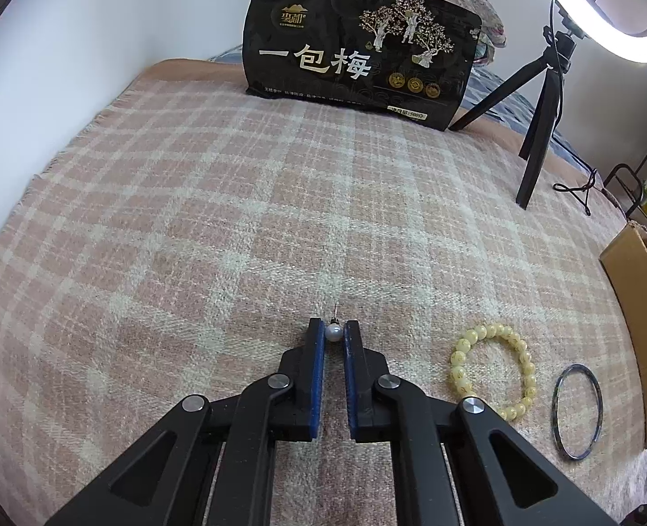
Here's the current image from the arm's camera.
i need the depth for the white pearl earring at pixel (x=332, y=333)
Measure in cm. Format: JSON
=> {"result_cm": 11.7}
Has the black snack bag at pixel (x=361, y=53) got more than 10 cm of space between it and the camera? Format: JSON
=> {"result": true}
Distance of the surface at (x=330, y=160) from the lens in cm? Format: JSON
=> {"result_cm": 19.3}
